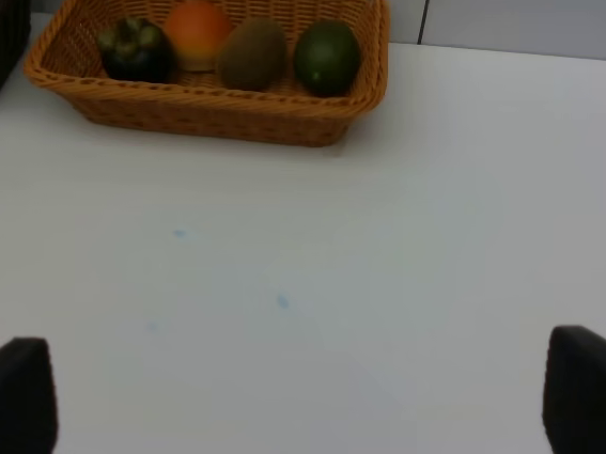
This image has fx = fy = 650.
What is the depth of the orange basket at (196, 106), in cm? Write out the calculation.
Real span ≈ 29.5 cm
Opposite edges: (37, 41), (386, 69)
Apparent span = √((386 - 37)² + (69 - 41)²) = 350 px
Distance from the camera = focal length × real span / apparent span = 650 × 29.5 / 350 = 54.8 cm
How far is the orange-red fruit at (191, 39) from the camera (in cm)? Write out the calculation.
Real span ≈ 6.6 cm
Opposite edges: (179, 65), (210, 2)
Apparent span = √((210 - 179)² + (65 - 2)²) = 70 px
Distance from the camera = focal length × real span / apparent span = 650 × 6.6 / 70 = 61.3 cm
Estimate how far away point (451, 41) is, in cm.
68.3
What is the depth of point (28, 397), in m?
0.10
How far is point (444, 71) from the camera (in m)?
0.66
